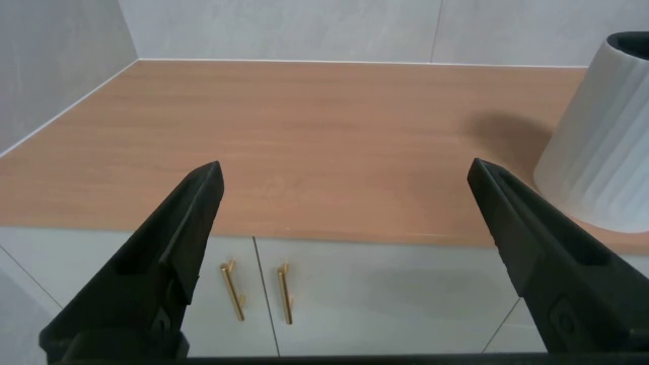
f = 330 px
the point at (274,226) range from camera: 0.43 m
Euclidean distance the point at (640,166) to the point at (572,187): 0.07 m
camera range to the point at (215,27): 0.85 m
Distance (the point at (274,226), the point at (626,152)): 0.42 m
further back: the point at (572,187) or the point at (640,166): The point at (572,187)
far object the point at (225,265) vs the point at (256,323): The point at (256,323)
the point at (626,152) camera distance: 0.37 m
